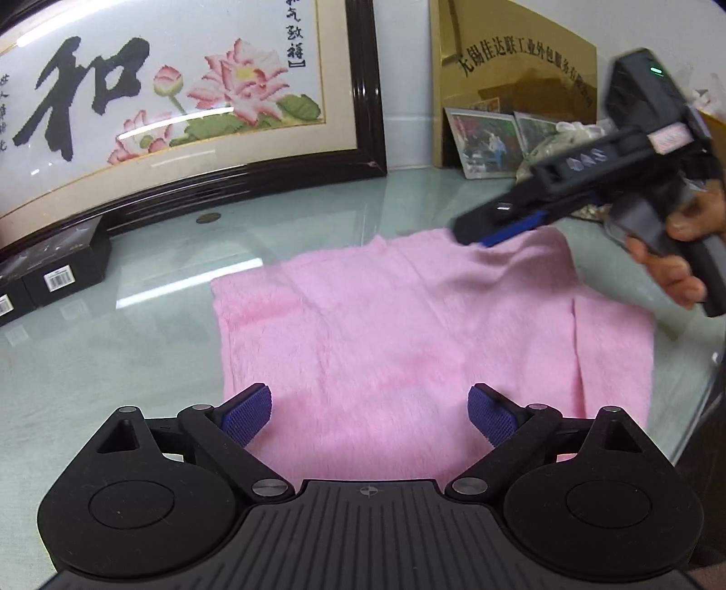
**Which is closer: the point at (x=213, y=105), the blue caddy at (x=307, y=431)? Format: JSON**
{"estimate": null}

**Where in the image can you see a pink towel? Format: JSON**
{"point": [409, 327]}

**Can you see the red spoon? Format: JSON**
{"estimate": false}

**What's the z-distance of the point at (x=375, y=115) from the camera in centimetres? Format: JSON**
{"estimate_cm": 45.8}

